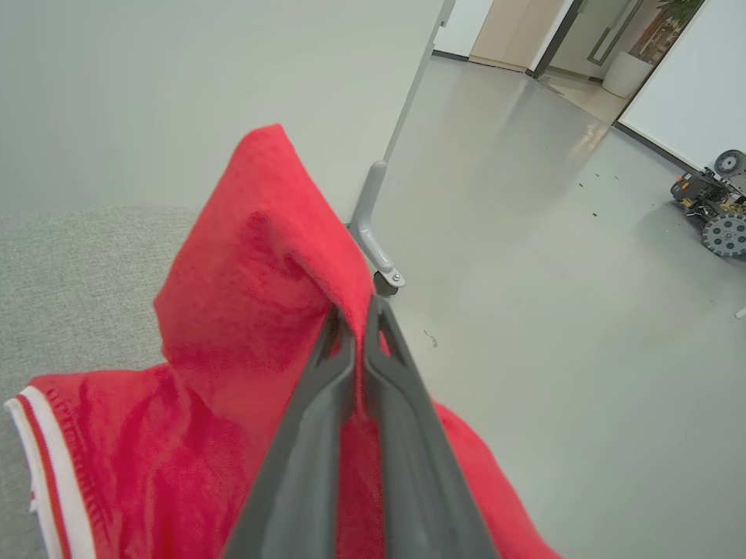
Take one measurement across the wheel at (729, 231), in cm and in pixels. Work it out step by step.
Actual size ≈ 20.3 cm
Edges: (728, 212), (732, 255)
Size in the image = √((732 - 728)² + (255 - 212)²) = 43 px
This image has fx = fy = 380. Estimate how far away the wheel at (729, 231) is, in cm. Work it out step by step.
Distance = focal length × actual size / size in the image = 380 × 20.3 / 43 = 179.4 cm
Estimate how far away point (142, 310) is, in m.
0.250
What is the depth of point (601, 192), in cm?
183.7
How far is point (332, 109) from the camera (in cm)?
66.4
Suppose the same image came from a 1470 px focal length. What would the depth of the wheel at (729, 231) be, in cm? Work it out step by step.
Distance = focal length × actual size / size in the image = 1470 × 20.3 / 43 = 694.0 cm
